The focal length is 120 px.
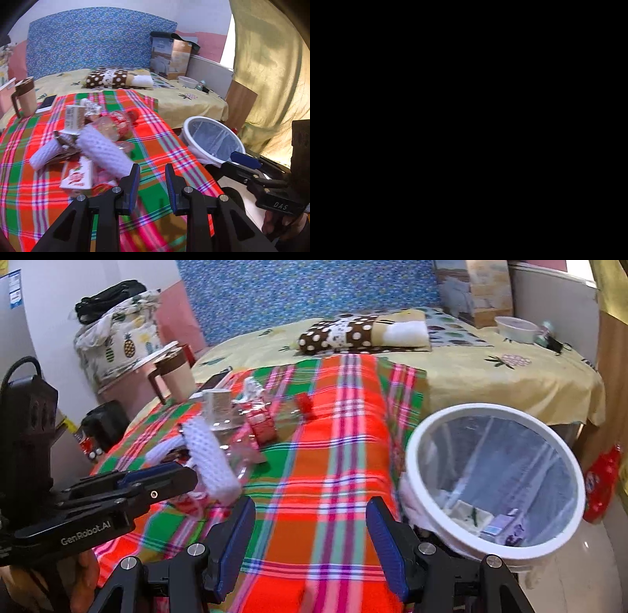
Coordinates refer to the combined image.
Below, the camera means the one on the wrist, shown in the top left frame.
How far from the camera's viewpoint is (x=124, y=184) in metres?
0.085

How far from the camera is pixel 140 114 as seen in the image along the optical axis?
34.7 centimetres

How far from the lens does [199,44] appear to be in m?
1.092

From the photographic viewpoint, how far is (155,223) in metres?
0.137

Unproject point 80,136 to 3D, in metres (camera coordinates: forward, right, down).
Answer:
(0.151, -0.106, 0.001)

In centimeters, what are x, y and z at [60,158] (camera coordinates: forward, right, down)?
(15.0, -15.6, 3.8)

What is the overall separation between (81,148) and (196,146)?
0.258 meters

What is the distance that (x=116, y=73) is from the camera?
2.325ft

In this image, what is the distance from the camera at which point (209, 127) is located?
17.93 inches

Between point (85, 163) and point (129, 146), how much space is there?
0.084 meters

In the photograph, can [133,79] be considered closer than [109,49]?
Yes

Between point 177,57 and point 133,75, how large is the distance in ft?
2.234

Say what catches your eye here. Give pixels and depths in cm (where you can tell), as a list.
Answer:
- white foam mesh sleeve [104,151]
- small red-and-white carton [77,176]: 13.8 cm
- red label [122,125]: 23.1 cm

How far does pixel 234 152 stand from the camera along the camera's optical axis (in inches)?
6.57

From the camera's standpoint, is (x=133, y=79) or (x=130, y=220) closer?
(x=130, y=220)

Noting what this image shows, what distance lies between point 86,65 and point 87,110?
1193mm

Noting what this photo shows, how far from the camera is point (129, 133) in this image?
0.281 metres

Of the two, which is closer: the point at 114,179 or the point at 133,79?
the point at 114,179
